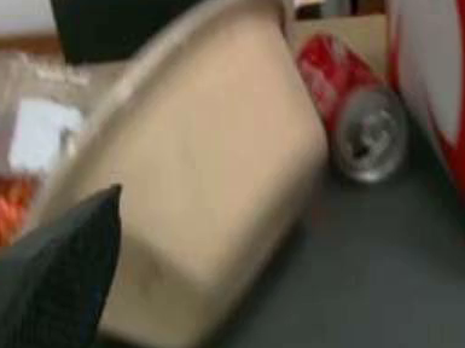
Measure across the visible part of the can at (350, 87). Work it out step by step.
True size ≈ 12.7 cm
Edges: (331, 35), (384, 179)
Size in the image = √((384 - 331)² + (179 - 35)²) = 153 px
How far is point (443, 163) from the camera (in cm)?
39.3
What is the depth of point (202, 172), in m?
0.254
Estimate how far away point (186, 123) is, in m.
0.253
